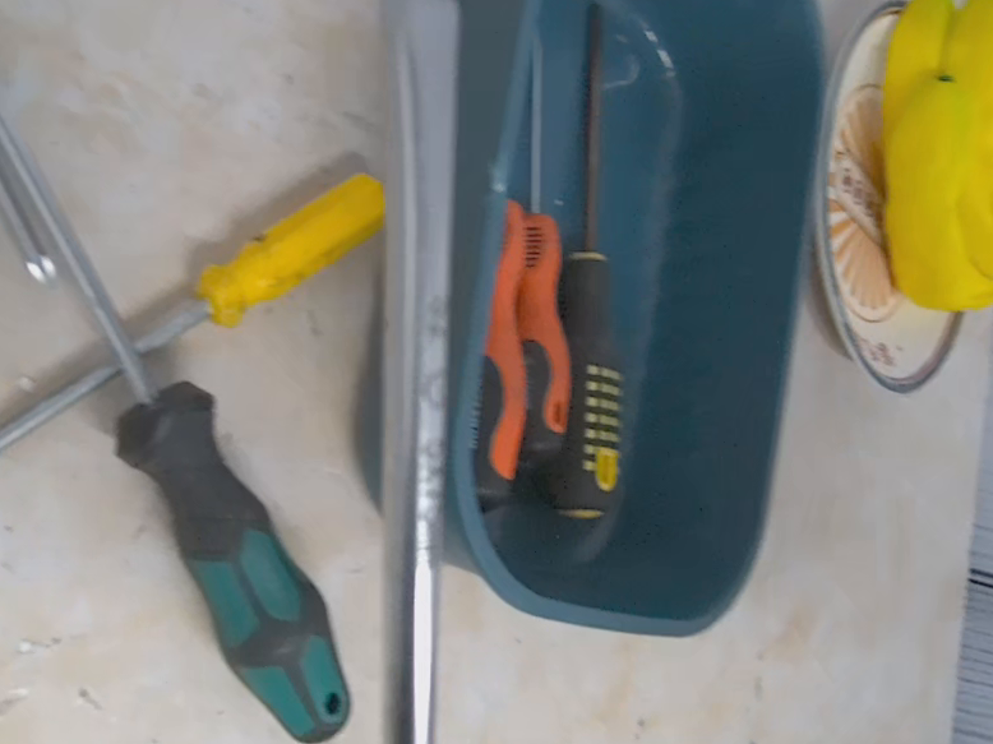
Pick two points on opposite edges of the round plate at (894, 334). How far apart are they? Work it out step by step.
Actual span: about 18.9 cm
Edges: (843, 50), (907, 390)
Span in the image = sqrt((907 - 843)^2 + (390 - 50)^2) = 346 px
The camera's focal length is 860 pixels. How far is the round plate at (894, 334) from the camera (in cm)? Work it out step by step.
Distance = focal length * actual span / span in the image = 860 * 18.9 / 346 = 47.0 cm
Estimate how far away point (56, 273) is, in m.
0.223
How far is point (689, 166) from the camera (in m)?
0.364
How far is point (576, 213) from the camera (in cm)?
34.4
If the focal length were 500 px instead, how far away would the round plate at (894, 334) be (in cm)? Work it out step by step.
Distance = focal length * actual span / span in the image = 500 * 18.9 / 346 = 27.3 cm
